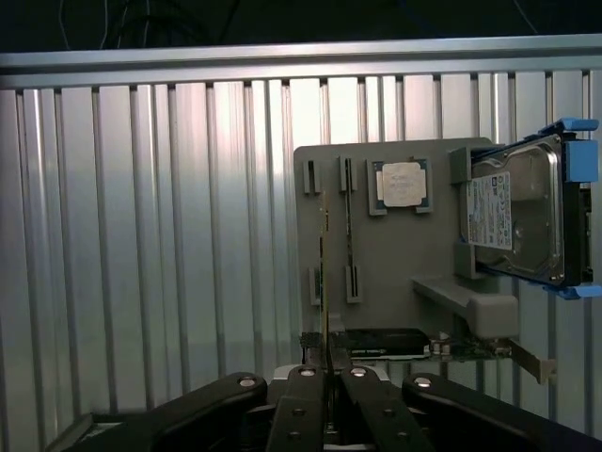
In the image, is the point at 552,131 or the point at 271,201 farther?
the point at 271,201

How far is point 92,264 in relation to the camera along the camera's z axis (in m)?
0.388

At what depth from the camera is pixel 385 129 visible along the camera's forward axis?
0.387 meters

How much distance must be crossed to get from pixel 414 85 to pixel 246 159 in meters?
0.192

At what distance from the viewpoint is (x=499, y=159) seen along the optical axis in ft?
1.003

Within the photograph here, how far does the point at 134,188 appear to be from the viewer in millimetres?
388

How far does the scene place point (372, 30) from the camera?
1221 mm

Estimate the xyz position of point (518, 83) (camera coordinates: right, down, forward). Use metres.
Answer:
(0.231, -0.156, 0.387)

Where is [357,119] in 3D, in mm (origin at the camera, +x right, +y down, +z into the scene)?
(61, -117, 388)

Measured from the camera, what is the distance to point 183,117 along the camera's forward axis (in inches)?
15.21

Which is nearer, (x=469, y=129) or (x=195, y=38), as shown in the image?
(x=469, y=129)

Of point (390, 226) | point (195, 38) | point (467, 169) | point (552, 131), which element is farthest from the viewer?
point (195, 38)

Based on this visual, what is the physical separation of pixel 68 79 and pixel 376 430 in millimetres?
447

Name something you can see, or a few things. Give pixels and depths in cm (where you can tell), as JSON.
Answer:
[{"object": "hard drive", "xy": [518, 213], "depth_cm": 27.6}, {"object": "tray", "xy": [395, 274], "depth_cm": 38.3}, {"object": "ram", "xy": [324, 274]}]

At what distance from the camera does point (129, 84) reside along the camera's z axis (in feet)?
1.266

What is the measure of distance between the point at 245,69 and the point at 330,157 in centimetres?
12.9

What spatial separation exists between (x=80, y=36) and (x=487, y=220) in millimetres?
1444

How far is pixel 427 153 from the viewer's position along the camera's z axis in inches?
14.98
